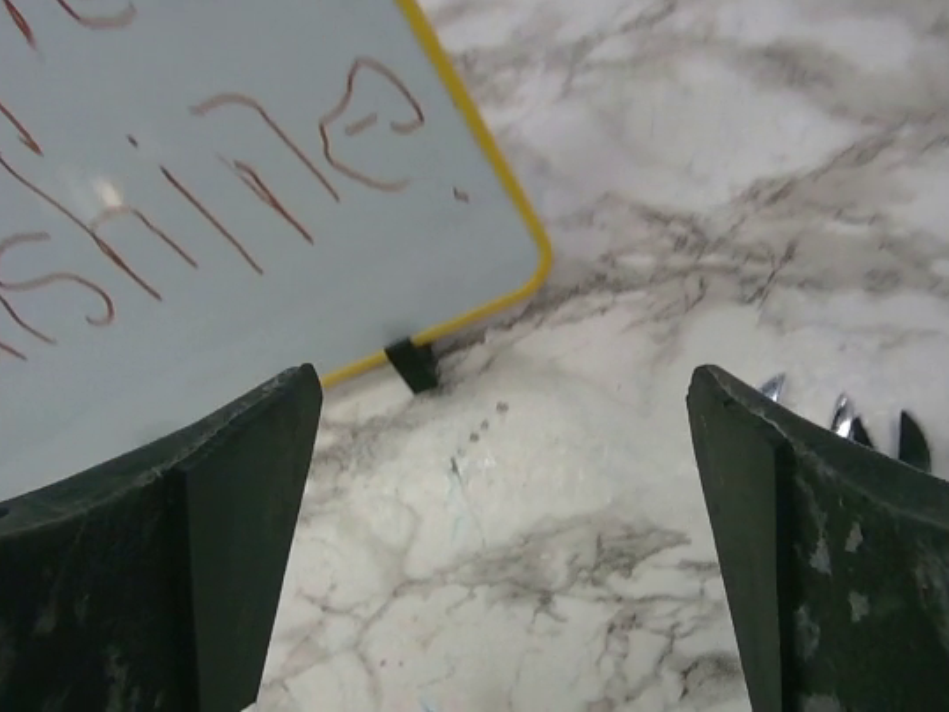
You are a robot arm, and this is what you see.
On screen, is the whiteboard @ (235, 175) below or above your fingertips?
In the photo, the whiteboard @ (235, 175) is above the fingertips.
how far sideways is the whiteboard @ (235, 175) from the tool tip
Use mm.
Roughly 102mm to the left for the whiteboard.
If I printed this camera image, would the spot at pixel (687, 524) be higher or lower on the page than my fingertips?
In the camera image, the spot at pixel (687, 524) appears lower than the fingertips.
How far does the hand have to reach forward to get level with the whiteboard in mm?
I'd say 117mm.
